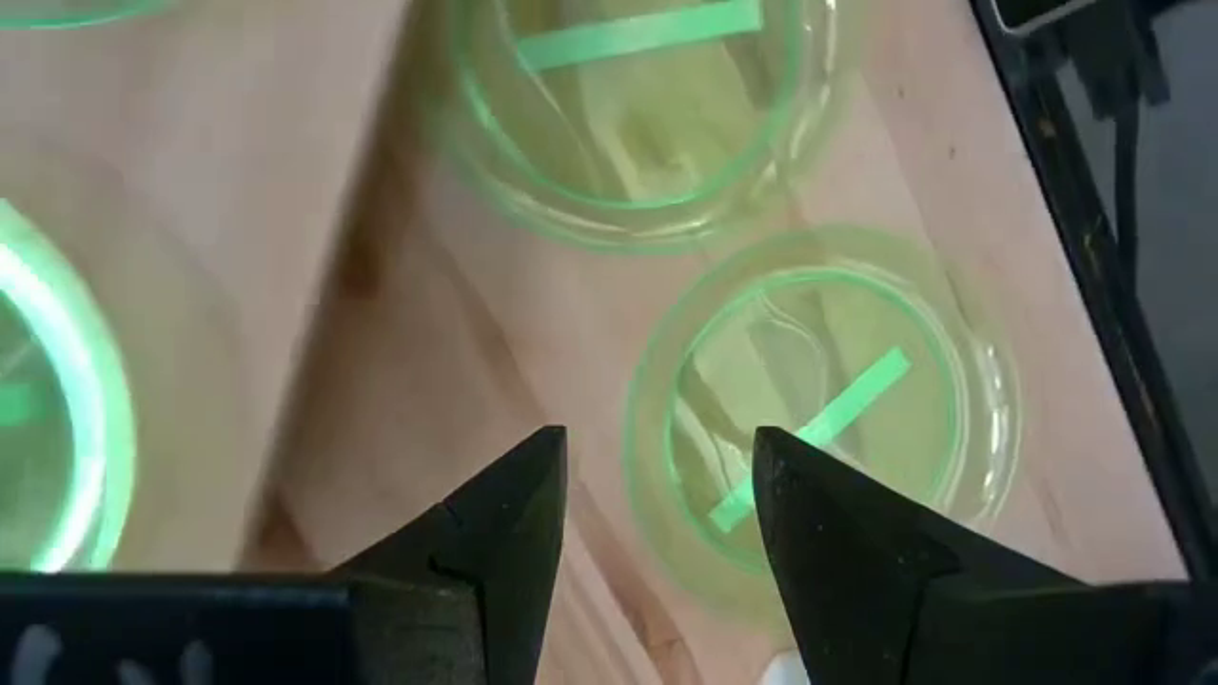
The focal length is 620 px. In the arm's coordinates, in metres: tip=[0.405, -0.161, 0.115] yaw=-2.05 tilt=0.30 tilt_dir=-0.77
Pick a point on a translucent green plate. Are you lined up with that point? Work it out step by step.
Translucent green plate: pixel (826, 343)
Going straight down, the gripper lands at: (611, 375)
Offset right in the image ≈ 0.087 m
Offset up in the image ≈ 0.013 m
Image right, in the arm's axes = (cos(yaw), sin(yaw)) = (cos(-2.05), sin(-2.05)) = (-0.461, -0.887)
Image up, in the arm's axes = (-sin(yaw), cos(yaw)) = (0.887, -0.461)
Move = offset right * image right + offset up * image up = 0.087 * (-0.461, -0.887) + 0.013 * (0.887, -0.461) = (-0.029, -0.083) m
Target = tip + move = (0.405, -0.161) + (-0.029, -0.083) = (0.376, -0.244) m
Distance to move = sqrt((-0.029)^2 + (-0.083)^2) = 0.088 m
Lined up (within 0.02 m)? 0.088 >= 0.02, so no
